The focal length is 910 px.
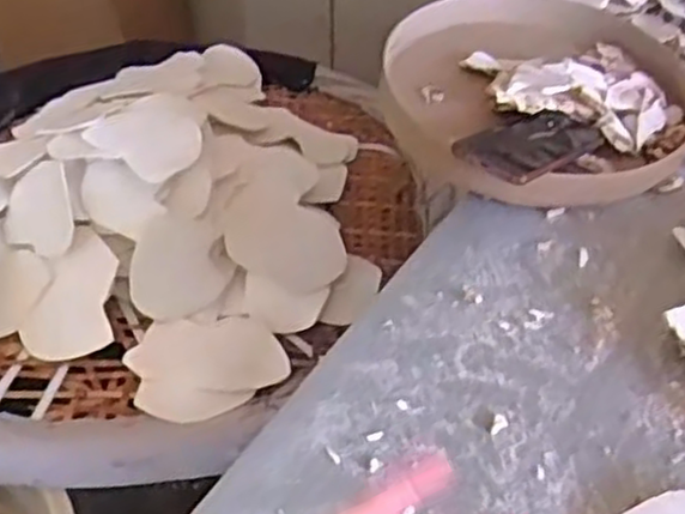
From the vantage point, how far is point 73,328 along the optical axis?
101.5cm

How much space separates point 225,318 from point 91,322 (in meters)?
0.149

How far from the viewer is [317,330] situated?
3.383 ft

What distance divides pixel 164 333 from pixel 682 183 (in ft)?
1.850

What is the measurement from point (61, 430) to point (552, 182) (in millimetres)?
548

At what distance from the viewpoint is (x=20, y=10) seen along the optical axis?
6.043ft

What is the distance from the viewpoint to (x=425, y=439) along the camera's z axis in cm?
60.0

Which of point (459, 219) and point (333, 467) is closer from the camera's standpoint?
point (333, 467)

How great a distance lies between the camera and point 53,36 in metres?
1.807

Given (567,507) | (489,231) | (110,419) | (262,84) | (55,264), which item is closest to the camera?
(567,507)

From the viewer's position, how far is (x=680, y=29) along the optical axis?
3.327 ft

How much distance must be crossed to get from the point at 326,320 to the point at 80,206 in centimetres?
32.3

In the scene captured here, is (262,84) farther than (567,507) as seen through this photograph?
Yes

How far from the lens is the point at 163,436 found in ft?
2.992

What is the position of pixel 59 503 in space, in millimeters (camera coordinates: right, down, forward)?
(-274, 239, 872)

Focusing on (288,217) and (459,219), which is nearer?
(459,219)

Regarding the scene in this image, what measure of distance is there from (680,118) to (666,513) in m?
0.439

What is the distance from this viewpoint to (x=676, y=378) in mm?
630

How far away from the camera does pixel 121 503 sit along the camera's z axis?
120.9 cm

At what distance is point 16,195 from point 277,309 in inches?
14.35

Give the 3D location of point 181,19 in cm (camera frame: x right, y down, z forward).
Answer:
(-34.6, -50.8, 197.8)

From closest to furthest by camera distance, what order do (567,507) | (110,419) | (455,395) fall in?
(567,507), (455,395), (110,419)

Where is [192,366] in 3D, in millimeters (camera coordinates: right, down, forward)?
(-164, 119, 986)
